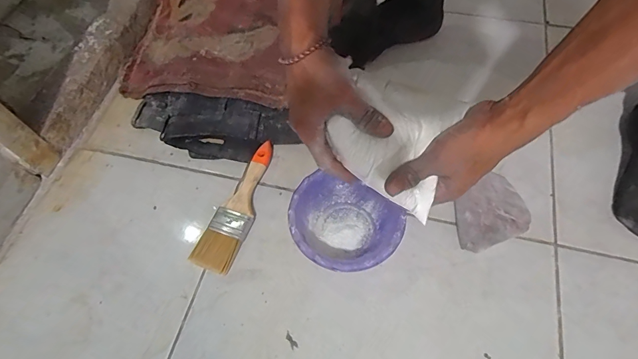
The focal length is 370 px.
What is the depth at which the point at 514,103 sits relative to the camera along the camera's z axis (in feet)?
0.971

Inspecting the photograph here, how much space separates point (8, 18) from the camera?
75.2cm

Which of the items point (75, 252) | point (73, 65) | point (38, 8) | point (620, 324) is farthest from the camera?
point (38, 8)

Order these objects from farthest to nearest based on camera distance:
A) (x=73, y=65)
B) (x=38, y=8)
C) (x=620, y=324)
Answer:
1. (x=38, y=8)
2. (x=73, y=65)
3. (x=620, y=324)

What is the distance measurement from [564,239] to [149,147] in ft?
1.862

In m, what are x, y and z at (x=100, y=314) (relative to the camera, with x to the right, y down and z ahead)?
(-0.253, 0.156, 0.427)

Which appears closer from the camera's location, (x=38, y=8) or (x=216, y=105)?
(x=216, y=105)

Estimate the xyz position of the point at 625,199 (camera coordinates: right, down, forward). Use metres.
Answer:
(0.375, 0.025, 0.460)

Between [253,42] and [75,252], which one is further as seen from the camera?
[253,42]

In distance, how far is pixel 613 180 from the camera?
0.486 m

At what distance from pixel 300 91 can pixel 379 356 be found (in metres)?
0.285

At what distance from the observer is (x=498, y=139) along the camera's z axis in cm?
29.7

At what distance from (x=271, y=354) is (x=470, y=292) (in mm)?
234

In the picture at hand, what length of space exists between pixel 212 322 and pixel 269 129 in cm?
26.1

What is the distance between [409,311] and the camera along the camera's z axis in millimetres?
417

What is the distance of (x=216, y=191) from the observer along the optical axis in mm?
497

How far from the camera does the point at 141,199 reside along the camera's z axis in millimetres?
504

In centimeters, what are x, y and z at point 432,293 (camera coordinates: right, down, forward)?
(12.9, 13.0, 42.5)

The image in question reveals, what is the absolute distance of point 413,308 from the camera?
418 millimetres

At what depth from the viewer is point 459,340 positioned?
402 millimetres

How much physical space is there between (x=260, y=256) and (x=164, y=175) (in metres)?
0.190

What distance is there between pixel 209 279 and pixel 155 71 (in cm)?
35.3

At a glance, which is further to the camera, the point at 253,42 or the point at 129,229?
the point at 253,42
